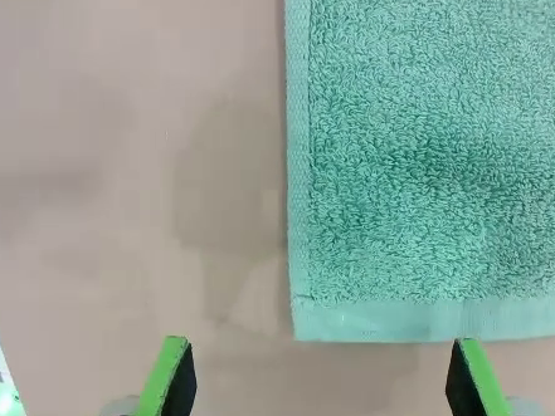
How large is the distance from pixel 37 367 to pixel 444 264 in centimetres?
17.8

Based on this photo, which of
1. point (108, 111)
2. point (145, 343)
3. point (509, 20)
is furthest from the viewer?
point (145, 343)

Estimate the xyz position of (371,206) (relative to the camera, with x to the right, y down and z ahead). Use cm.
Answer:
(3.0, 0.0, 14.3)

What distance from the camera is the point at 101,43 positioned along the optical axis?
140 mm

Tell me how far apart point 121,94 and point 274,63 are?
52mm

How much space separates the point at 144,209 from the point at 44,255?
0.050 meters

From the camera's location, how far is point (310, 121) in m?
0.138

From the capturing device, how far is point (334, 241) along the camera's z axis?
0.147 metres

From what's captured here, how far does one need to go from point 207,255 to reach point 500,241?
0.100m

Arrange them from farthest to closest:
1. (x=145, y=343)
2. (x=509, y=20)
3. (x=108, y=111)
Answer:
(x=145, y=343) > (x=108, y=111) > (x=509, y=20)

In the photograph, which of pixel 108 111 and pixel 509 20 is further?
pixel 108 111

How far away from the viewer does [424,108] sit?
0.434 feet

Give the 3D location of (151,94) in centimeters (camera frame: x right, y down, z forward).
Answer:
(-4.2, -3.7, 14.3)

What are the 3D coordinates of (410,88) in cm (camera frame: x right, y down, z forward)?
(4.0, -3.7, 13.2)

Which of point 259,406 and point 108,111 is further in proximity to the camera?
point 259,406

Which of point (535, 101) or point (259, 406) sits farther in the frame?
point (259, 406)

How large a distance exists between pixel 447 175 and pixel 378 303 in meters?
0.050

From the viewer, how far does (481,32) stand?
0.410 ft

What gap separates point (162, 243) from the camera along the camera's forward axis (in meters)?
0.155

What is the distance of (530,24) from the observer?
0.122 meters

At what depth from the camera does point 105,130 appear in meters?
0.147

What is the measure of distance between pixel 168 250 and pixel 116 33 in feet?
0.251

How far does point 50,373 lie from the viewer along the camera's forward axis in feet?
0.584
